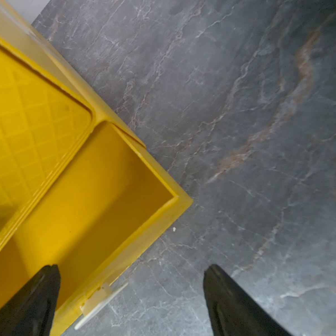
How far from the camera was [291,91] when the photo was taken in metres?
0.150

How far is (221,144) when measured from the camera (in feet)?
0.514

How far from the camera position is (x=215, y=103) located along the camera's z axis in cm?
16.3

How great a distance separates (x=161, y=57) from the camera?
0.599 feet

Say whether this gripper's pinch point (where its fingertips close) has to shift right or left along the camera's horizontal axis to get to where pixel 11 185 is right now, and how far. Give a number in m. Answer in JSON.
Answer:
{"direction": "left", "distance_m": 0.060}

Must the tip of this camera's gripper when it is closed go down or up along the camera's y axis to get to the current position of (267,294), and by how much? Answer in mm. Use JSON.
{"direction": "down", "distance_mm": 26}

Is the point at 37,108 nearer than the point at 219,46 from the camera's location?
Yes

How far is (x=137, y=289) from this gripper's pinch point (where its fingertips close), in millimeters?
78

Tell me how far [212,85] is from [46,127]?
0.135 metres

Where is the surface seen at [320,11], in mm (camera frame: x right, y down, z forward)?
(103, -101, 153)

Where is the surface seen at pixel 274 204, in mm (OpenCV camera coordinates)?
(69, 23, 143)

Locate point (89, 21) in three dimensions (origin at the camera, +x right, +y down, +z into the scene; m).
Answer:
(-0.097, -0.171, 0.218)

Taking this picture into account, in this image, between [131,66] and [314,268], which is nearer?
[314,268]

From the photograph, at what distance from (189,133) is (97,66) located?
0.134 m

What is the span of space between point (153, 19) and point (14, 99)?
182mm

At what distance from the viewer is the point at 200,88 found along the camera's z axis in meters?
0.168

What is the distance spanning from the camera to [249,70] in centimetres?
16.0

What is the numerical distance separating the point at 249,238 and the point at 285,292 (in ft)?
0.111

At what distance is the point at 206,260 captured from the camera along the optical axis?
0.482 ft

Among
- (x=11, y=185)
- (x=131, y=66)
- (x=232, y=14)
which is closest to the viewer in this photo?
(x=11, y=185)

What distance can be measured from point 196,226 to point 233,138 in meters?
0.068

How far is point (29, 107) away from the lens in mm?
65

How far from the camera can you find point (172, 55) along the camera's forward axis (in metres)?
0.179

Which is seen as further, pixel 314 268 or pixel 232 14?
pixel 232 14

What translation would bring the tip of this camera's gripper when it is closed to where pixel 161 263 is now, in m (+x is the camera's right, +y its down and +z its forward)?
(0.012, 0.022, 0.061)

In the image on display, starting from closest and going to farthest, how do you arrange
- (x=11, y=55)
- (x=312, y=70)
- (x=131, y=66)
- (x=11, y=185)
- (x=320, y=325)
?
(x=11, y=55) → (x=11, y=185) → (x=320, y=325) → (x=312, y=70) → (x=131, y=66)

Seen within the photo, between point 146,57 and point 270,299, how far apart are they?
20.7 cm
